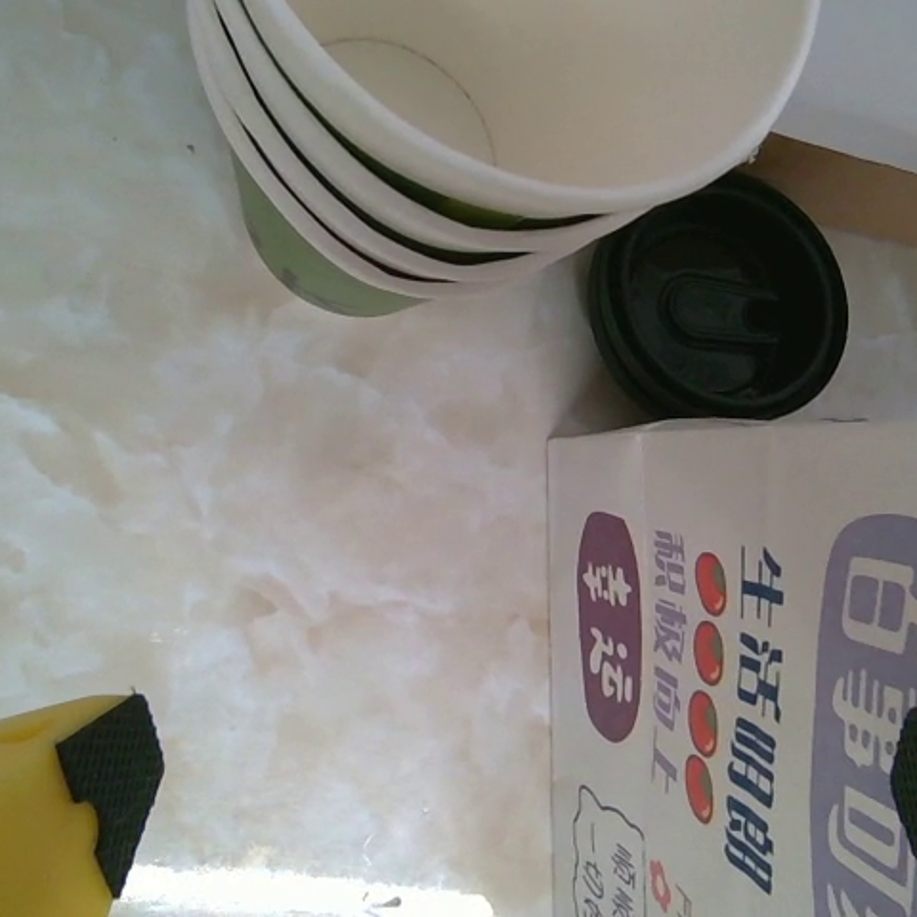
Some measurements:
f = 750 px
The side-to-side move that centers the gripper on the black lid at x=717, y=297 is 0.067 m to the right.
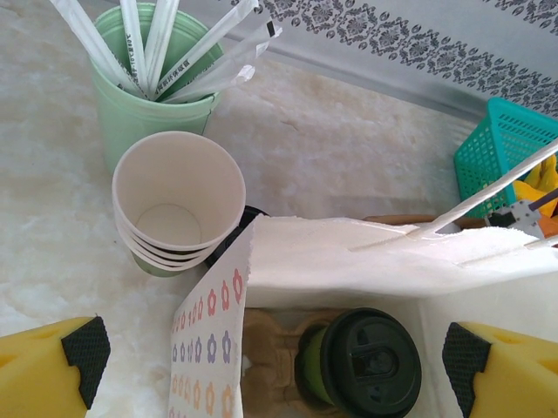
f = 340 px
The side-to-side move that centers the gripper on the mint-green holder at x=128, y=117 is 0.114 m to the left.
